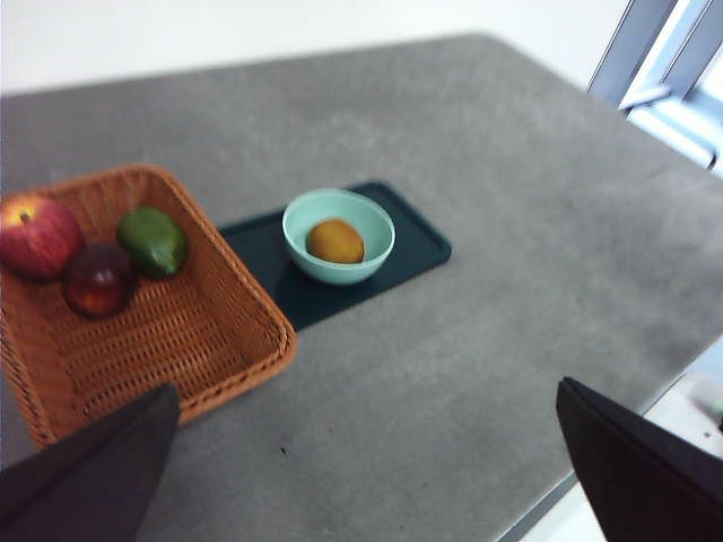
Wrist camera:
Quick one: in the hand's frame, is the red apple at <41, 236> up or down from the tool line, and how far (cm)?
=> It's 5.6 centimetres down in the gripper's frame.
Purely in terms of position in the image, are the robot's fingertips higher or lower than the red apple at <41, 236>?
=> In the image, the robot's fingertips appear lower than the red apple at <41, 236>.
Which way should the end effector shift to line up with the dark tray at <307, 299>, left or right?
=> From what I can see, left.
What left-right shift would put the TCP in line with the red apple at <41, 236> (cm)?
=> Should be 28.5 centimetres left.
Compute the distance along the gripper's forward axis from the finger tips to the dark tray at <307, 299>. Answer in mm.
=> Looks like 391 millimetres.
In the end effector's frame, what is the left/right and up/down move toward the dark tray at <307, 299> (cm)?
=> Go 6.7 centimetres left and 14.6 centimetres down.
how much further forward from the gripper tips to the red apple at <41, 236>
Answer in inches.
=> That'd be 12.7 inches.
